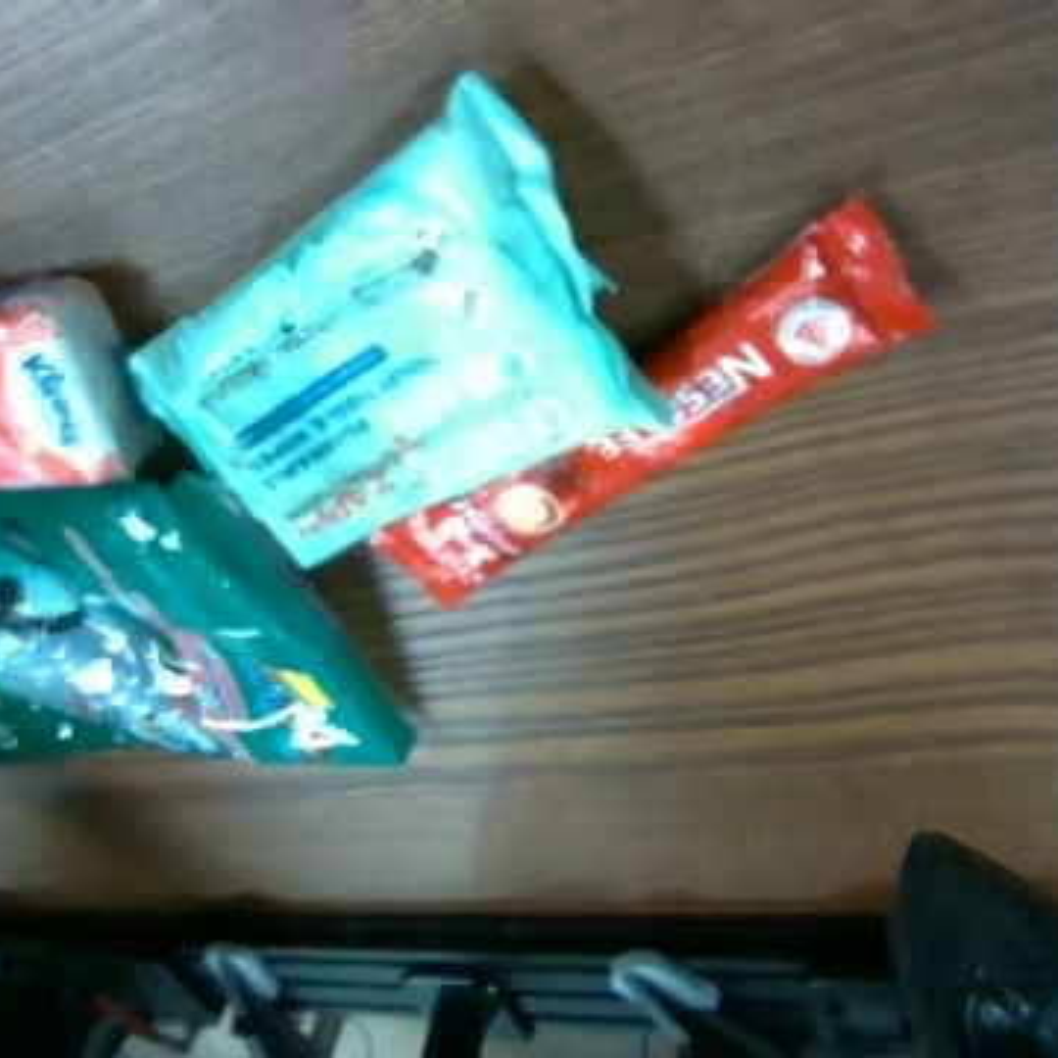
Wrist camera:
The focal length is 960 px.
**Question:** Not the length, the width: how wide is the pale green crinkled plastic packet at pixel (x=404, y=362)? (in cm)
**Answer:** 7.3 cm.

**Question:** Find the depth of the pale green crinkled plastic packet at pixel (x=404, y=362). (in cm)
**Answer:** 22.2 cm.

